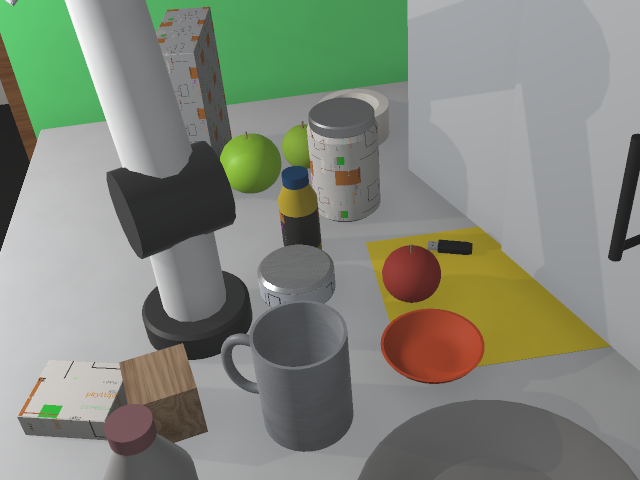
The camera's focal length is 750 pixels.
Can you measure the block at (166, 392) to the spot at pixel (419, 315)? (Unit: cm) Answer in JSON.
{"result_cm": 26.8}
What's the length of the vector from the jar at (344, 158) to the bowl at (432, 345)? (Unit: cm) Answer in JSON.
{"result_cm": 25.3}
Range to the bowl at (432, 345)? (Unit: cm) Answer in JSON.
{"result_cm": 76.1}
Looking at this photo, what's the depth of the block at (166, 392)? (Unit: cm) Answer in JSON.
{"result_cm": 66.3}
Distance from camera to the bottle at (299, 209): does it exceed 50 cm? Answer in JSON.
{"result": true}
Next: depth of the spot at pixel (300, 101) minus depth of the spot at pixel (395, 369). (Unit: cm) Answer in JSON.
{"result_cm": 51.4}
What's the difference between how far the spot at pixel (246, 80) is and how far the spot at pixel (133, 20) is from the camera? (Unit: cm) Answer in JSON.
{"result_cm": 57.2}
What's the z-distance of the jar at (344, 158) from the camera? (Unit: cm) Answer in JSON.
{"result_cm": 88.7}
